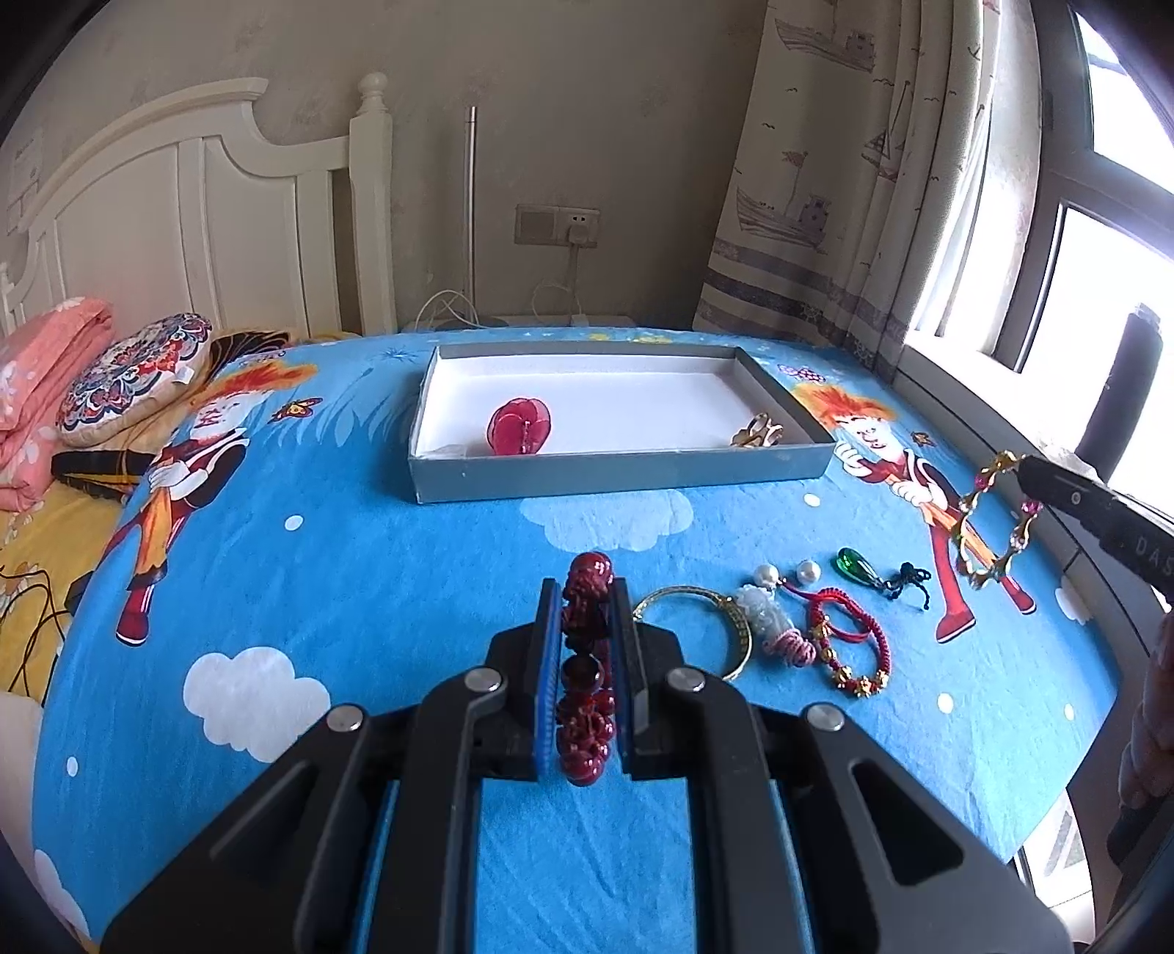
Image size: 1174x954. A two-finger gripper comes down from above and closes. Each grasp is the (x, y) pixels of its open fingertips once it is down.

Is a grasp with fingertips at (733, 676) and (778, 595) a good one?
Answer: No

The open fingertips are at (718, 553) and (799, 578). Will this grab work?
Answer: No

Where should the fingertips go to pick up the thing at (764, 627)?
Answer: [[707, 647], [802, 619]]

